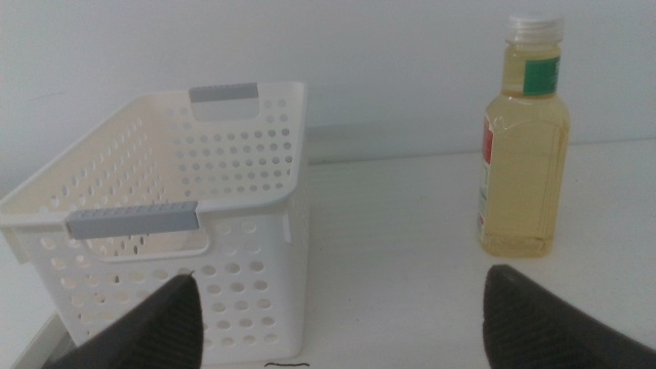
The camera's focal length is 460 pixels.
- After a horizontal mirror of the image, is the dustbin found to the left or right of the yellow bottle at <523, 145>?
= right
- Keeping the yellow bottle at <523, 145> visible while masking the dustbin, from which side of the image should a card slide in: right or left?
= left
